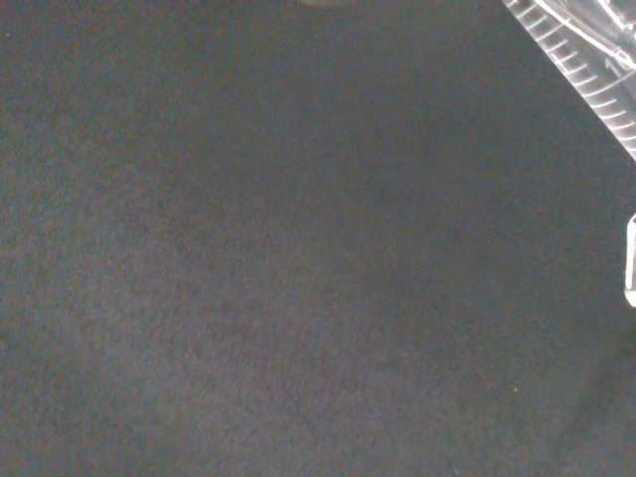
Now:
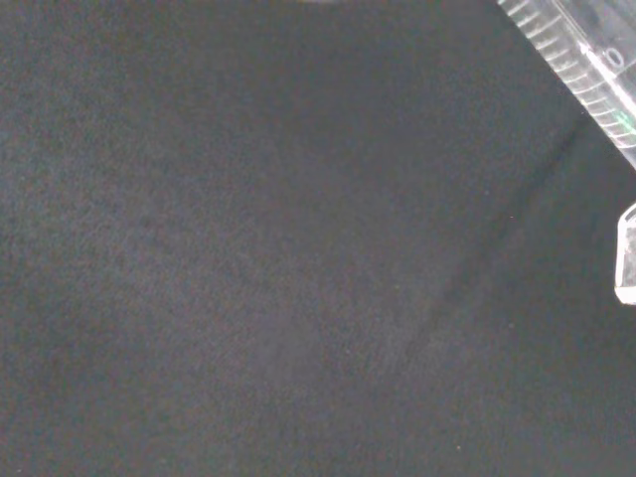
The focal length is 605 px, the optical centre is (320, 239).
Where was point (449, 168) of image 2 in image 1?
[570, 243]
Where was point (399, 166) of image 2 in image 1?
[507, 241]
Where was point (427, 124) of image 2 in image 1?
[538, 193]
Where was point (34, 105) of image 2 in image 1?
[123, 190]
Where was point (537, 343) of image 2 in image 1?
out of view
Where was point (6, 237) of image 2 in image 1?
[89, 322]
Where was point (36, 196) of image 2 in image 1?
[120, 280]
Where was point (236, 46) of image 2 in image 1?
[317, 121]
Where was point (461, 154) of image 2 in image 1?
[584, 226]
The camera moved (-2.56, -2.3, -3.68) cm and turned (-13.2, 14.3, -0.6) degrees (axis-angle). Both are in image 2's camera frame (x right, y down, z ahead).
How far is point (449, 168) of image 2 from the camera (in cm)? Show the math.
Match in image 1: (570, 243)
Lens distortion: small
Corrected for the turn = (570, 243) rotated by (13.2, -14.3, 0.6) degrees = (411, 107)
Shift in y = 107 - 168 = -61 px
Pixels from centre = 107 - 239 = -132 px
Depth = (focal length · move down - pixels from centre · move ahead) / shift = (605 · (-2.3) - (-132) · (-3.68)) / (-61) = (-1391.5 - 485.76) / (-61) = -1877.26 / (-61) = 30.8 cm
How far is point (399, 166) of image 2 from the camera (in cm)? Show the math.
Match in image 1: (507, 241)
Lens distortion: small
Corrected for the turn = (507, 241) rotated by (13.2, -14.3, 0.6) degrees = (353, 103)
Shift in y = 103 - 166 = -63 px
Pixels from centre = 103 - 239 = -136 px
Depth = (focal length · move down - pixels from centre · move ahead) / shift = (605 · (-2.3) - (-136) · (-3.68)) / (-63) = (-1391.5 - 500.48) / (-63) = -1891.98 / (-63) = 30.0 cm
